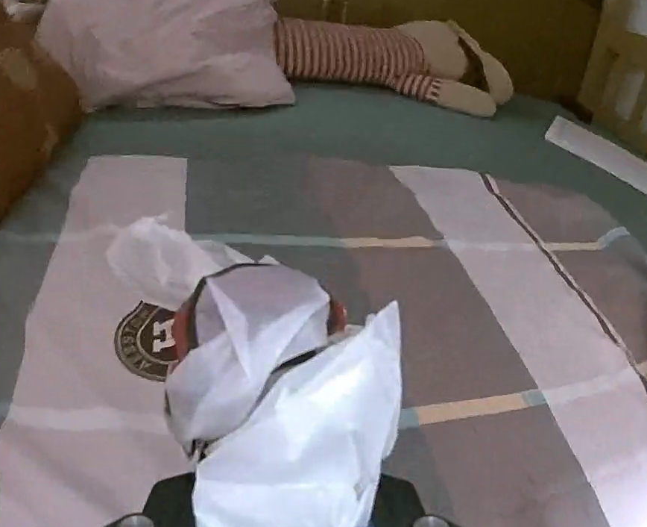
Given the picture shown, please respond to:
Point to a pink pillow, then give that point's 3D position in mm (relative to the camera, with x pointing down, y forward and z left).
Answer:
[166, 36], at (-414, 713, 264)

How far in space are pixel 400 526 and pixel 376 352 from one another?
37 millimetres

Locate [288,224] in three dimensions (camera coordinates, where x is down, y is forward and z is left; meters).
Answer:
(-0.040, 0.467, 0.036)

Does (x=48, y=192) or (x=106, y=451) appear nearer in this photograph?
(x=106, y=451)

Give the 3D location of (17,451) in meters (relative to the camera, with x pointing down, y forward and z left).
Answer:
(0.107, 0.213, 0.183)

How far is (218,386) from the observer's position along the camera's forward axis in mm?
101

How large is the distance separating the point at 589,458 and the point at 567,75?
169.2cm

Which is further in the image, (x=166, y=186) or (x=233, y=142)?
(x=233, y=142)

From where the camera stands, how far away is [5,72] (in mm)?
390

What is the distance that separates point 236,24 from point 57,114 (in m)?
0.447

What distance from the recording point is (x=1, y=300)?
1.011 ft

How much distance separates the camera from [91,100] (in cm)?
66.8

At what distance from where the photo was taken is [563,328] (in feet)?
1.359

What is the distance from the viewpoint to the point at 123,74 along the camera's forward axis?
2.198 ft

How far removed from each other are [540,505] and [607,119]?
1699 mm

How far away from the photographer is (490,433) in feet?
0.975

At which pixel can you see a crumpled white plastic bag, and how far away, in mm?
(300, 446), 82 mm

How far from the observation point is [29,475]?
0.666 feet

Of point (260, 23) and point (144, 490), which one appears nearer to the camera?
point (144, 490)
